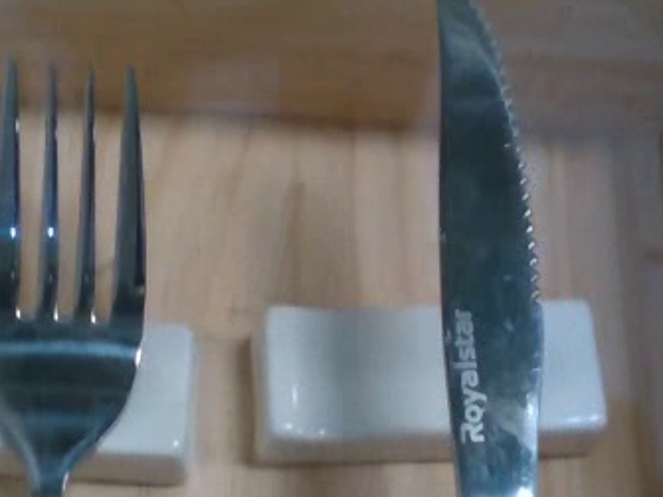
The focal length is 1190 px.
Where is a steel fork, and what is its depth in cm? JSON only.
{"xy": [60, 369], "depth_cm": 23.4}
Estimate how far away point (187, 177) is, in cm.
28.0
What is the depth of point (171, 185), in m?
0.279
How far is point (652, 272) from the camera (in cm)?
28.0
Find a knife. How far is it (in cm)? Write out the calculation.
Position in the image: (489, 319)
Opposite edges: (441, 316), (540, 313)
Span in the image = √((540 − 441)² + (316 − 313)²) = 99 px
Actual span ≈ 1.5 cm
Depth = focal length × actual span ÷ span in the image = 1190 × 1.5 ÷ 99 = 18.0 cm
